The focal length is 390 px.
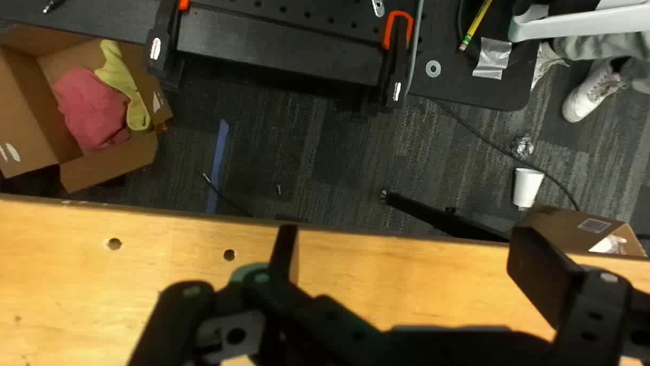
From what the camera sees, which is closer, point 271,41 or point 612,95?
point 271,41

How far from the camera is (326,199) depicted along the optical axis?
1315mm

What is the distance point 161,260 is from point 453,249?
0.771 feet

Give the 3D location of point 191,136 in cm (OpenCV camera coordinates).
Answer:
(-40.5, -14.3, 120.5)

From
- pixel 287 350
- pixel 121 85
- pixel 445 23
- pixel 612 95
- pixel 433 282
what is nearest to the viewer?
pixel 287 350

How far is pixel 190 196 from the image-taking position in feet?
4.032

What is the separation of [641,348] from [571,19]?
0.319 metres

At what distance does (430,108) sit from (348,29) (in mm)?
982

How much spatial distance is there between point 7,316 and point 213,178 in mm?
975

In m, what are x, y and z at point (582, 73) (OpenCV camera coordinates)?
(0.941, -0.400, 1.430)

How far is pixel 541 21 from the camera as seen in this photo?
352 mm

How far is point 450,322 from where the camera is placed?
34.7 centimetres

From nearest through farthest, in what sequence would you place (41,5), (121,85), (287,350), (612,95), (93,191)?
1. (287,350)
2. (41,5)
3. (121,85)
4. (93,191)
5. (612,95)

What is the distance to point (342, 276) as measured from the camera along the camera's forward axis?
12.57 inches

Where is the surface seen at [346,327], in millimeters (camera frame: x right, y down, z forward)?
(5, 32, 87)

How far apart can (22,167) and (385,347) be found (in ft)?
3.549

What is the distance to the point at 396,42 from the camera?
42.2 cm

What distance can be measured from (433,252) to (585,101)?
4.458 feet

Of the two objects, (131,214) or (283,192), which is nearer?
(131,214)

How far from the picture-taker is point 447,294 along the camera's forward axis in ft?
1.122

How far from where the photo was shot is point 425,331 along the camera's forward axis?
3.84 inches

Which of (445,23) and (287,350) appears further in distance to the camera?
(445,23)

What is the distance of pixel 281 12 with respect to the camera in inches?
16.00
